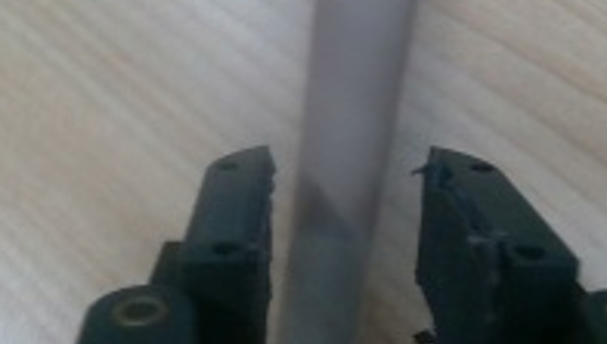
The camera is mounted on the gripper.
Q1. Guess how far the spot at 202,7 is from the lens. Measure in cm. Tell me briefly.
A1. The depth is 15.7 cm.

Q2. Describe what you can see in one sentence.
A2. Two dark gripper jaws are open on either side of a long, blurry greyish strip, with a light wood-grain surface behind it.

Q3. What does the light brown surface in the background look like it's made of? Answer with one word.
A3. Wood

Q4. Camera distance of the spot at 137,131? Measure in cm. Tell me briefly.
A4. Roughly 14.6 cm from the viewpoint.

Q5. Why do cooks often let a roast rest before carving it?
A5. Resting helps the meat hold on to more of its juices when it is cut.

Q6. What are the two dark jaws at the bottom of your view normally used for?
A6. They are used to grip and hold objects.

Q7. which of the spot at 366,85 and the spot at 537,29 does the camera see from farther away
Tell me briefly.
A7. It's the spot at 537,29.

